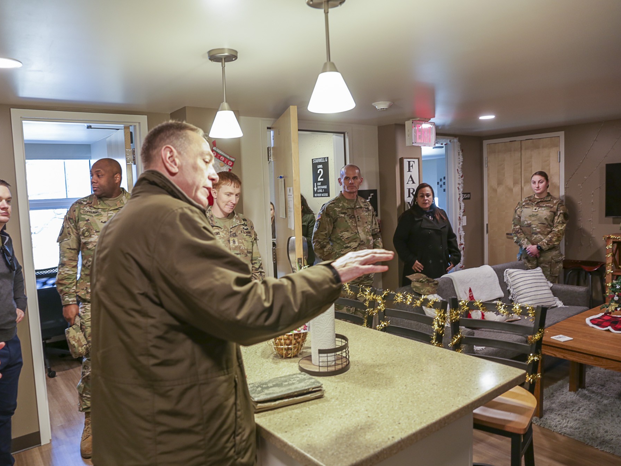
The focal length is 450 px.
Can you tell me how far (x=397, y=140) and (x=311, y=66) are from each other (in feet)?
8.03

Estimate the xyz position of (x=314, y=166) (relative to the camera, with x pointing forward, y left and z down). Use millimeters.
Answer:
(5517, -49, -803)

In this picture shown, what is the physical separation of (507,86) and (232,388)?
302 cm

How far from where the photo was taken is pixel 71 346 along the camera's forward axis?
106 inches

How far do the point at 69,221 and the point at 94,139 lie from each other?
11.1 ft

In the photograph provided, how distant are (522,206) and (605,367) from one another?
2.93 meters

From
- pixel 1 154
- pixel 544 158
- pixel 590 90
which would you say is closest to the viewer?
pixel 1 154

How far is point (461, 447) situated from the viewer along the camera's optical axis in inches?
55.1

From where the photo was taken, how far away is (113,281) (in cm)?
101

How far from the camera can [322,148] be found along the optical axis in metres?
5.46

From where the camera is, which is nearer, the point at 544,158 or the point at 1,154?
the point at 1,154

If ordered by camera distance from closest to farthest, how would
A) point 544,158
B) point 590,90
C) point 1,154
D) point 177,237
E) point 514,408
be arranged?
point 177,237, point 514,408, point 1,154, point 590,90, point 544,158

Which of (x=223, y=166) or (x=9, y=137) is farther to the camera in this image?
(x=223, y=166)

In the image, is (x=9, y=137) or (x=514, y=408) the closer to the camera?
(x=514, y=408)

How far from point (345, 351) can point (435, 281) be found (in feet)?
8.10

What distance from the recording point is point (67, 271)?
9.02ft

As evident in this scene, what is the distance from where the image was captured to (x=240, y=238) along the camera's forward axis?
9.47 ft

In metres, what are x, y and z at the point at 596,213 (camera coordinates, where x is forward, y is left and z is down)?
(5.61, -3.49, -0.24)

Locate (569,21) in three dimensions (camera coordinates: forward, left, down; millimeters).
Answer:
(1960, -1109, -903)

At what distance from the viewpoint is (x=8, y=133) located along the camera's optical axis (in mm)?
2934

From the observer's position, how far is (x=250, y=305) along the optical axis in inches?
36.6

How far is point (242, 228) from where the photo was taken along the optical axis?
2.91m

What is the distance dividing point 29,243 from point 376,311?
238 centimetres
